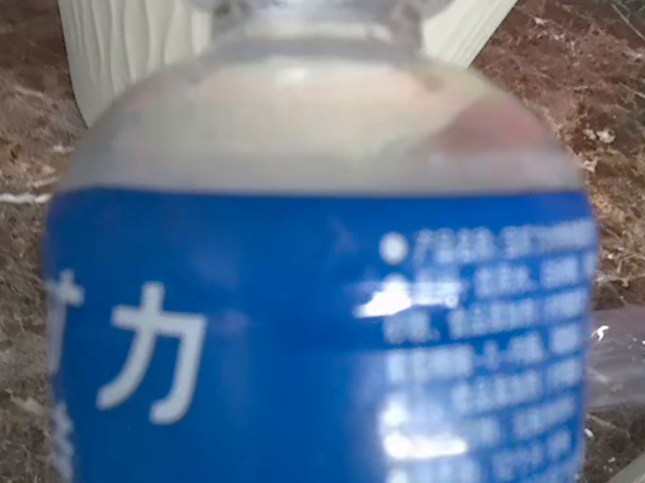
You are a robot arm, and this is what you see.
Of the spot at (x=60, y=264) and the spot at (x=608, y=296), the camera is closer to the spot at (x=60, y=264).
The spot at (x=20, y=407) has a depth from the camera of 313 mm.
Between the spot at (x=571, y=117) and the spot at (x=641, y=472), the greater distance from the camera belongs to the spot at (x=571, y=117).
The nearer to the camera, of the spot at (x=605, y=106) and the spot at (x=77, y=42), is the spot at (x=77, y=42).
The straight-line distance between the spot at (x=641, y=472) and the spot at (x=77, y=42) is 360 mm.
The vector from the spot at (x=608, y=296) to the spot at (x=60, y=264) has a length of 451 mm.
